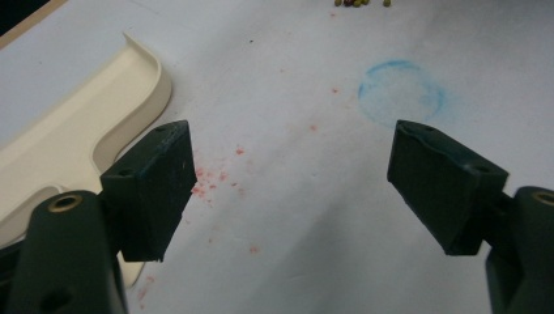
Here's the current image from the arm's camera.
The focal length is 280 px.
Is the spot at pixel [154, 270] or is the dustpan seen at [79, 131] the farther one from the camera? Format: JSON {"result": "dustpan seen at [79, 131]"}
What distance separates the spot at pixel [231, 241] from the camera? I need it in cm. Round it. Format: JSON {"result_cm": 15}
So how far away from us is the spot at pixel [536, 24] in this picture? I need it in cm. Round it. Format: JSON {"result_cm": 16}
Tell me the distance between the camera and the spot at pixel [264, 139]. I need it in cm. Round it. Format: JSON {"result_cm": 17}
Of the spot at pixel [65, 76] and the spot at pixel [118, 216], is the latter farther from the camera? Format: JSON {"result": false}
